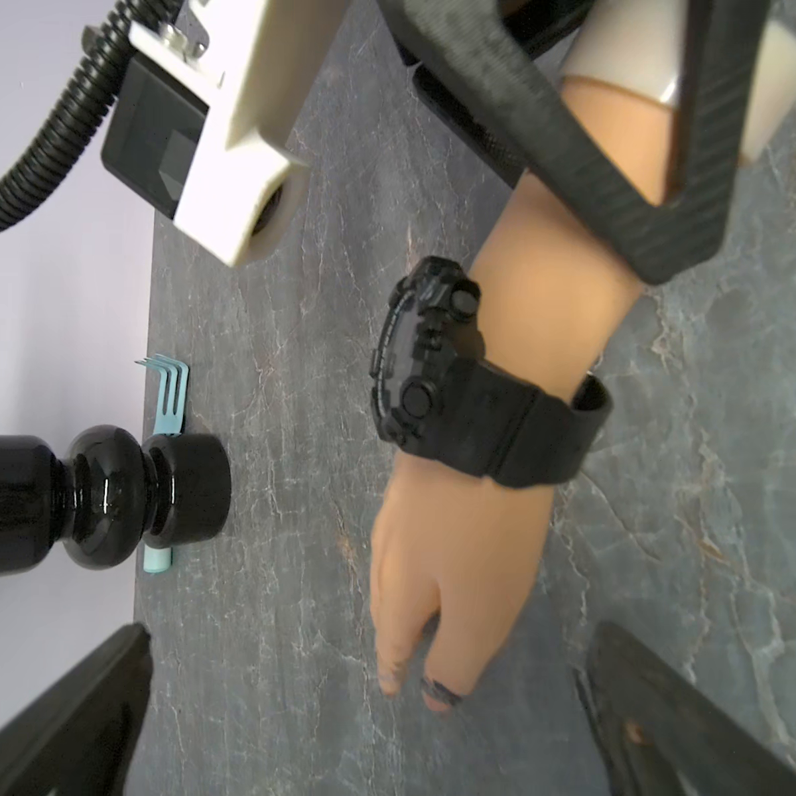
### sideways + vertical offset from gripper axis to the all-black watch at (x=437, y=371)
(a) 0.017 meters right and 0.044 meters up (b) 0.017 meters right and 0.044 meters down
(a) 0.017 meters right and 0.044 meters up

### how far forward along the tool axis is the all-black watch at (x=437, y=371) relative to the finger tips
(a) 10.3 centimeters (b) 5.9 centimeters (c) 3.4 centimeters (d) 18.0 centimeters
(c) 3.4 centimeters

